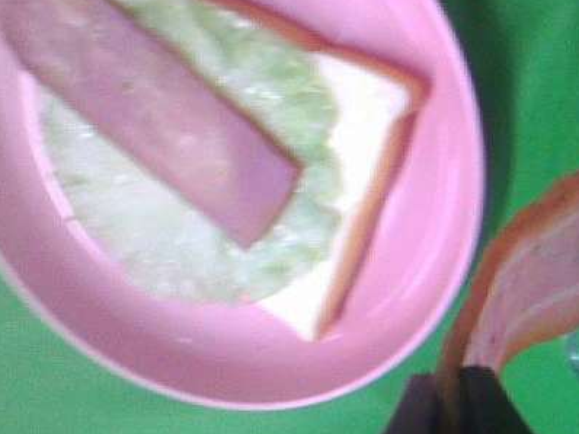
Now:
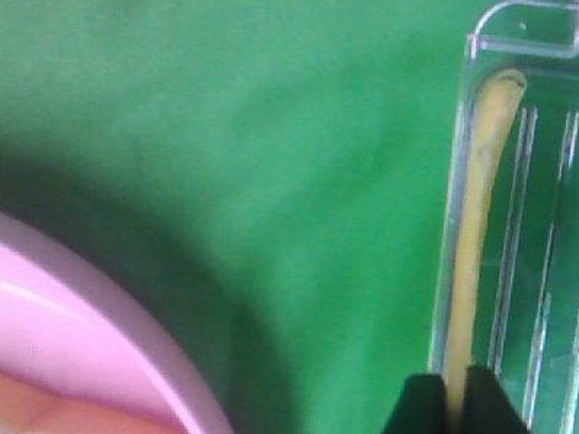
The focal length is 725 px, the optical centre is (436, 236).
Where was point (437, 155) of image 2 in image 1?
out of view
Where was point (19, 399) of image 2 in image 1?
[307, 36]
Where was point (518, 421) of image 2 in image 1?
on the gripper
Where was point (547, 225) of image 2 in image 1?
out of view
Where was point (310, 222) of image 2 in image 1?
out of view
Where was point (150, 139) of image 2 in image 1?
out of view
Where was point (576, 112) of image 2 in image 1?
out of view
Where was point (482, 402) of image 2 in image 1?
on the gripper
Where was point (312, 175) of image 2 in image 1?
out of view
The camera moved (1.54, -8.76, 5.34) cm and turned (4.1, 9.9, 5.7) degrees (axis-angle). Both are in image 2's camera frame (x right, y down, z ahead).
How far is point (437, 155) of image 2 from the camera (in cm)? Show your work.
Same point in image 1: out of view, so can't triangulate
Estimated depth ~ 18.9 cm
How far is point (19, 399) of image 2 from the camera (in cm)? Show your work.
Same point in image 1: (307, 36)
Lens distortion: small
Without the rotation = (307, 36) rotated by (-4.1, -9.9, -5.7) degrees = (158, 103)
Disparity in y = 103 - 399 = -296 px
Pixels from centre = 103 - 236 = -133 px
Depth = (focal length * move down - pixels from centre * move ahead) / disparity = (725 * (-8.76) - (-133) * 5.34) / (-296) = (-6351 - (-710.22)) / (-296) = -5640.78 / (-296) = 19.1 cm
